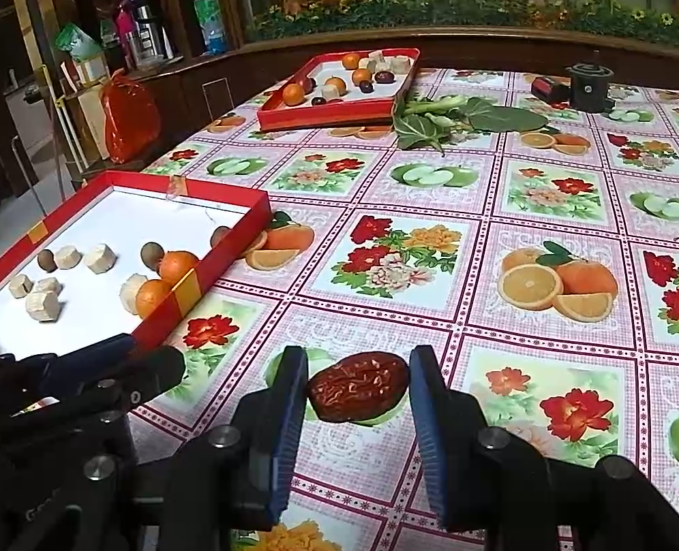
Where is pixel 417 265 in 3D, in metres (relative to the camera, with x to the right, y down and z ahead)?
(0.057, -0.007, 0.302)

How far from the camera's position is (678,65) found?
85.4 cm

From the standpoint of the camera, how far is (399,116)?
49.0 centimetres

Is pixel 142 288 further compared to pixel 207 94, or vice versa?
pixel 207 94

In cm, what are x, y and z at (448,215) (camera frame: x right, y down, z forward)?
(9.1, -5.0, 34.0)

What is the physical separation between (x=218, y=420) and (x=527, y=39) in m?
1.289

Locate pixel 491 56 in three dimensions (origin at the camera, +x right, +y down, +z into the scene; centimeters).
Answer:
(46.2, -66.7, 110.0)

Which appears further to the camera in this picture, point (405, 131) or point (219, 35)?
point (219, 35)

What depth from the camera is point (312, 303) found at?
0.290 metres

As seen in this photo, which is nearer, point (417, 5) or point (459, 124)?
point (459, 124)

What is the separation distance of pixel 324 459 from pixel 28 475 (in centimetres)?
14.9

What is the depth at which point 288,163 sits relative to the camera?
0.468 m

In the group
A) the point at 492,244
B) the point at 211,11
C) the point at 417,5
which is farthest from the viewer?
the point at 211,11

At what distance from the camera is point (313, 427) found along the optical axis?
0.709 feet

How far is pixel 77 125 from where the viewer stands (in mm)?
1723

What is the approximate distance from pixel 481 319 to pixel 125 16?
209.5cm

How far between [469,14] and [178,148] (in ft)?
3.559

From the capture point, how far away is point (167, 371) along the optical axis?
0.164 m

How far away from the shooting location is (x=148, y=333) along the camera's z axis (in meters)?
0.263

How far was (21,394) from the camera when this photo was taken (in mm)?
135

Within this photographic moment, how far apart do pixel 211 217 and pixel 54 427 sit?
315 mm

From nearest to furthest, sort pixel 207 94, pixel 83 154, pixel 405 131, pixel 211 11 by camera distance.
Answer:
1. pixel 405 131
2. pixel 211 11
3. pixel 207 94
4. pixel 83 154

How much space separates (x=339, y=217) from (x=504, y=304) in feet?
0.550
